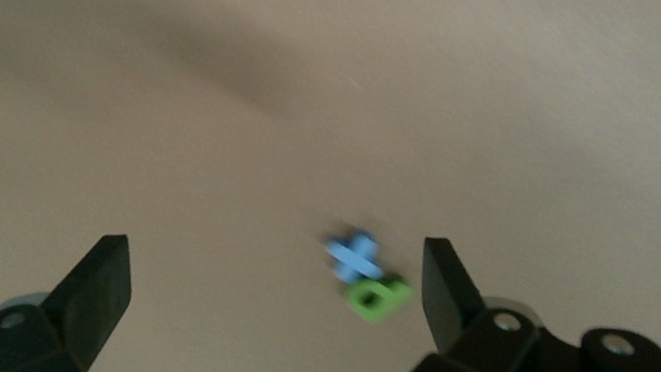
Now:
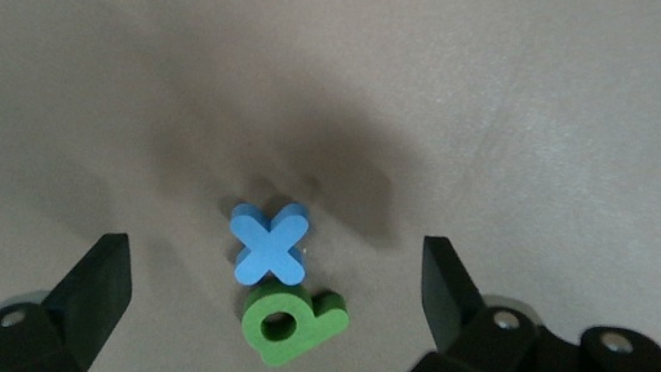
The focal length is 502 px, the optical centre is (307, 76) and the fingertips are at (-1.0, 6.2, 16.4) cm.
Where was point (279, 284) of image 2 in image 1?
[365, 277]
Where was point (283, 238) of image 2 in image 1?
[361, 252]
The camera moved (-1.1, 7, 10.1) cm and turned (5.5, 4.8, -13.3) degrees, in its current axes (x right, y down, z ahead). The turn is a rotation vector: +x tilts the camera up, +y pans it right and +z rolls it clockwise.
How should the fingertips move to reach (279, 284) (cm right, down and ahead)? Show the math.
Match in image 1: (365, 277)
Lens distortion: small
Without the rotation = (365, 277) rotated by (-5.5, -4.8, 13.3) degrees = (269, 338)
Shift in y = 338 - 284 = 54 px
Pixels from centre = 338 - 76 = 262 px
Depth = (focal length * move down - pixels from centre * move ahead) / shift = (502 * 7 - 262 * 10.1) / 54 = (3514 - 2646.2) / 54 = 867.8 / 54 = 16.1 cm
Right of the camera = (x - centre x) * depth / focal length = (279 - 307) * 16.1 / 502 = -0.9 cm
Down from the camera = (y - centre y) * depth / focal length = (284 - 76) * 16.1 / 502 = 6.7 cm
Offset = (right, down, depth) - fingertips = (-0.9, 6.7, 16.1) - (-1.0, 6.2, 16.4) = (0.1, 0.5, -0.3) cm
Would closing now pinch that exact spot? yes
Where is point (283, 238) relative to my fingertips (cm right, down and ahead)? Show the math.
Match in image 1: (361, 252)
Lens distortion: small
Without the rotation = (361, 252) rotated by (-5.5, -4.8, 13.3) degrees = (271, 311)
Shift in y = 311 - 238 = 73 px
Pixels from centre = 311 - 76 = 235 px
Depth = (focal length * move down - pixels from centre * move ahead) / shift = (502 * 7 - 235 * 10.1) / 73 = (3514 - 2373.5) / 73 = 1140.5 / 73 = 15.6 cm
Right of the camera = (x - centre x) * depth / focal length = (283 - 307) * 15.6 / 502 = -0.7 cm
Down from the camera = (y - centre y) * depth / focal length = (238 - 76) * 15.6 / 502 = 5.0 cm
Offset = (right, down, depth) - fingertips = (-0.7, 5.0, 15.6) - (-1.0, 6.2, 16.4) = (0.3, -1.2, -0.8) cm
Would closing now pinch that exact spot? maybe
